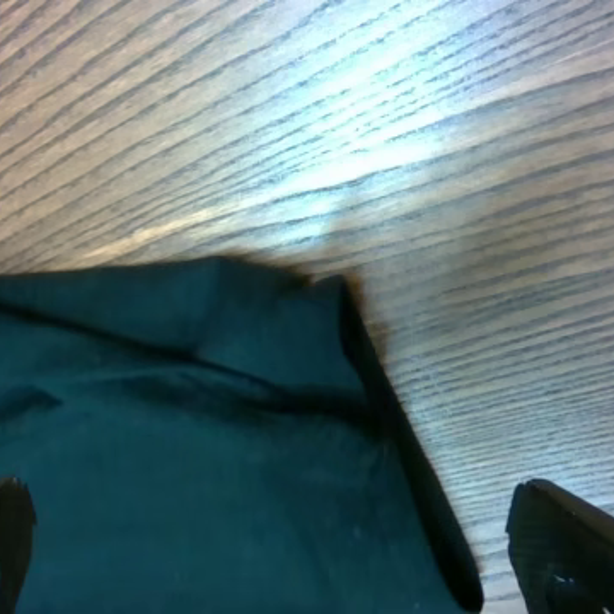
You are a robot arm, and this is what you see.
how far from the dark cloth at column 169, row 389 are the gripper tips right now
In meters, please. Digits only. 0.158
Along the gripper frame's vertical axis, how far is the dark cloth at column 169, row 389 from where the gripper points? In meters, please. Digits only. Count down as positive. 0.066
